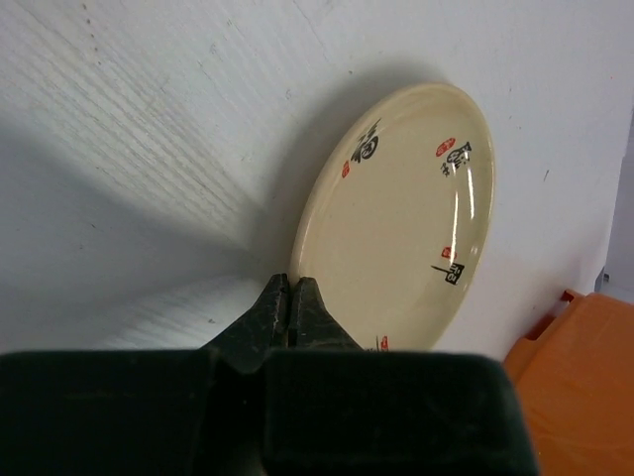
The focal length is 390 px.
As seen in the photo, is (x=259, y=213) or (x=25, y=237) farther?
(x=259, y=213)

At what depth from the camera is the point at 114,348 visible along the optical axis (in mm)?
125

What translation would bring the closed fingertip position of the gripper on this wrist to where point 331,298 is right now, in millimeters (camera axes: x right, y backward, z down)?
(15, -29, 9)

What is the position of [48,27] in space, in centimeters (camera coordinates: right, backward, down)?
(-5.8, -8.6, -4.8)

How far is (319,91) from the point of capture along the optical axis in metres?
0.14

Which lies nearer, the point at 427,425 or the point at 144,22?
the point at 427,425

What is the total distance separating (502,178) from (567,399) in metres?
0.29

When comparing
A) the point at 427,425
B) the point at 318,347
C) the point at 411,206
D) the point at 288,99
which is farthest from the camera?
the point at 411,206

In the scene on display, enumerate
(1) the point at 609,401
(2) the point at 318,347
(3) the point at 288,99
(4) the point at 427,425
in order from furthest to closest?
(1) the point at 609,401 → (3) the point at 288,99 → (2) the point at 318,347 → (4) the point at 427,425

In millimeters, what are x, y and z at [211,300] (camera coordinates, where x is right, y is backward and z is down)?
(-36, -144, 22)

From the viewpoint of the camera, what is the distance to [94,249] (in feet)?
0.36

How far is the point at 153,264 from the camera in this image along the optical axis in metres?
0.12

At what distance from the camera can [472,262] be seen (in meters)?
0.24

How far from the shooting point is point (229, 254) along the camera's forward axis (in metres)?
0.14

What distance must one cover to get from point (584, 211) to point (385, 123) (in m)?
0.42

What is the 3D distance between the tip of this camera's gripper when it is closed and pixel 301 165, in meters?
0.05

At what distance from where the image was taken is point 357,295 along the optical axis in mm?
192

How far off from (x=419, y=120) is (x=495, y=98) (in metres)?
0.09

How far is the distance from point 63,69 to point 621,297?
3.364 feet

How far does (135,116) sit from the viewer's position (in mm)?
104

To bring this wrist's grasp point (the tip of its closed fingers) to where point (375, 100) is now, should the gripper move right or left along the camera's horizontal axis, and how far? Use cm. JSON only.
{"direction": "right", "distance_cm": 3.3}

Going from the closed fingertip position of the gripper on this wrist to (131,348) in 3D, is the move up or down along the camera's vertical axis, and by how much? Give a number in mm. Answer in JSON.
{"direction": "down", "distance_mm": 19}

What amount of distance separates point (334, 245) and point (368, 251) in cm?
2.5

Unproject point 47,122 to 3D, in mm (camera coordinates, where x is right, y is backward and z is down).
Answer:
(-63, -92, -29)

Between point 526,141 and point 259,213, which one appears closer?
point 259,213

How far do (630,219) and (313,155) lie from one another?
0.72 metres

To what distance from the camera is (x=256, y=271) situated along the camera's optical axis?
15.3 centimetres
